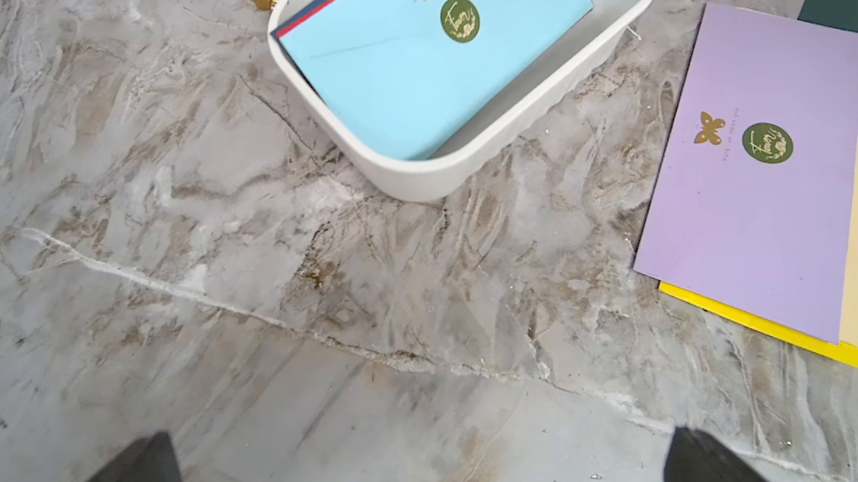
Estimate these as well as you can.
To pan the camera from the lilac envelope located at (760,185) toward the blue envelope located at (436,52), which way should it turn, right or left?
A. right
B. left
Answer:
B
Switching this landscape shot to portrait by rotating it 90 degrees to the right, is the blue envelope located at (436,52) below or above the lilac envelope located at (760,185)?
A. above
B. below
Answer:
A
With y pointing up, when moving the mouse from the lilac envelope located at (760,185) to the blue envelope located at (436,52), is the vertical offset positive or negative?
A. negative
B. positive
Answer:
B
